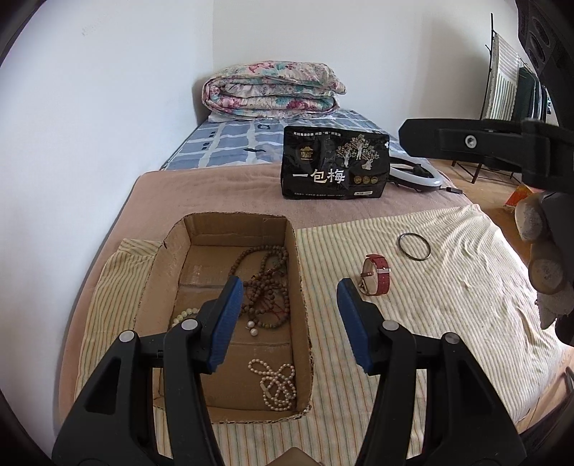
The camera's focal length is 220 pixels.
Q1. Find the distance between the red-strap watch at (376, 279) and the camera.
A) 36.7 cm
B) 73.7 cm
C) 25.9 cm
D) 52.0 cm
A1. C) 25.9 cm

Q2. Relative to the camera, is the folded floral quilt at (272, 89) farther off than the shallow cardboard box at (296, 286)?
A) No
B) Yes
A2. B) Yes

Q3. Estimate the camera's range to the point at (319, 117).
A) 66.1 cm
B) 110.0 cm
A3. B) 110.0 cm

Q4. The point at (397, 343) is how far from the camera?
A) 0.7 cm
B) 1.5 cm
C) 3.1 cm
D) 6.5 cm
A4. D) 6.5 cm

